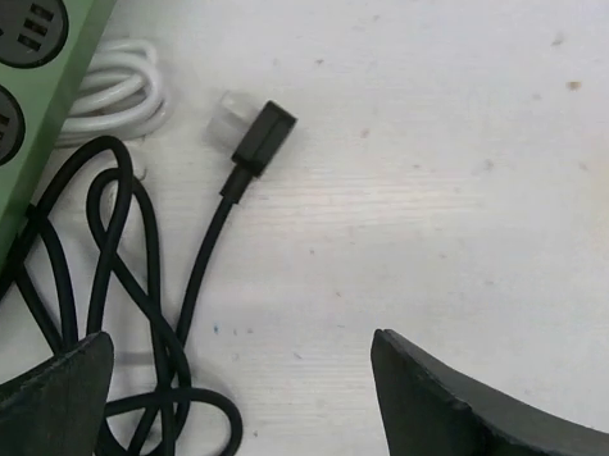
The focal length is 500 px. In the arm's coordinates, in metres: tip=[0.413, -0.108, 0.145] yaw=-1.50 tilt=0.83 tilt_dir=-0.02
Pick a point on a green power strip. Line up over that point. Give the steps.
Green power strip: pixel (36, 4)
Going straight down, the gripper lands at: (228, 296)
Error right in the picture ≈ -0.080 m
Error up in the picture ≈ 0.123 m
Picture right, in the arm's axes = (cos(yaw), sin(yaw)) = (cos(-1.50), sin(-1.50)) = (0.071, -0.997)
Picture up, in the arm's axes = (-sin(yaw), cos(yaw)) = (0.997, 0.071)
Move = error right * picture right + error up * picture up = -0.080 * (0.071, -0.997) + 0.123 * (0.997, 0.071) = (0.117, 0.088) m
Target = tip + move = (0.413, -0.108) + (0.117, 0.088) = (0.530, -0.020) m
Length of the move = sqrt(0.117^2 + 0.088^2) = 0.146 m
Lined up already (within 0.02 m)? 0.146 >= 0.02, so no
